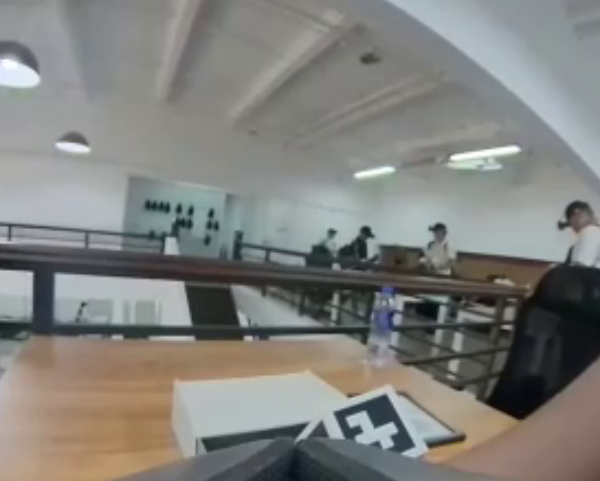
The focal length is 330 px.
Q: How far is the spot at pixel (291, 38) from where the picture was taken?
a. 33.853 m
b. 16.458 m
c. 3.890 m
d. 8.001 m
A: c
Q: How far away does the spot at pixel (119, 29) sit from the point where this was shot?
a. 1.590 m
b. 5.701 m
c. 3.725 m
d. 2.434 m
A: c
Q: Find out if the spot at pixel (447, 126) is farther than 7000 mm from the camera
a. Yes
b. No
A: b
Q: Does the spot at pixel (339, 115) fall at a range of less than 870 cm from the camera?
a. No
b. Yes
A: b
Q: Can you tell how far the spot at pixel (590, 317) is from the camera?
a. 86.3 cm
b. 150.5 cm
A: a
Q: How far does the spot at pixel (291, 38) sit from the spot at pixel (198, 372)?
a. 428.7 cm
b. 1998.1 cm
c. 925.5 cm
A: a
